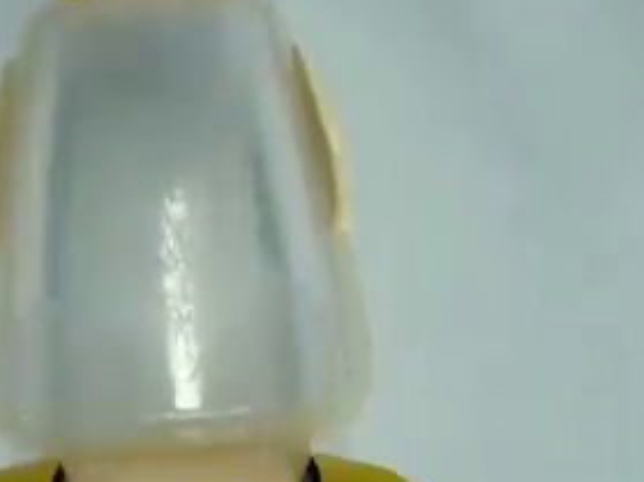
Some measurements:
Measure how much further back point x=582, y=266 is relative to point x=148, y=95. Use a full sentence.
Compared with point x=148, y=95, point x=582, y=266 is farther from the lens by 95 mm.
Quick check: how far is point x=148, y=95 from point x=566, y=63? Use a full sentence.
Measured in 3D, the distance from point x=148, y=95 to point x=566, y=63 is 366 mm.
Camera-to-point x=545, y=245 range? Use a full sentence.
Seen from the camera, point x=545, y=245 lies at a depth of 288 mm.
Which object has the greater depth, point x=407, y=254 or point x=566, y=63? Use a full sentence.
Looking at point x=407, y=254 and point x=566, y=63, the one further back is point x=566, y=63.
depth from camera for point x=128, y=33
Use a full sentence.
From the viewpoint of this photo, point x=128, y=33 is 197 mm away.
Report the point-to-point distance between point x=407, y=254 and point x=128, y=33. Use a full sentence.
Point x=128, y=33 lies at a distance from point x=407, y=254 of about 177 mm.
What is the distance between the camera and point x=483, y=439? Use a full sentence.
In camera coordinates, point x=483, y=439 has a depth of 229 mm.
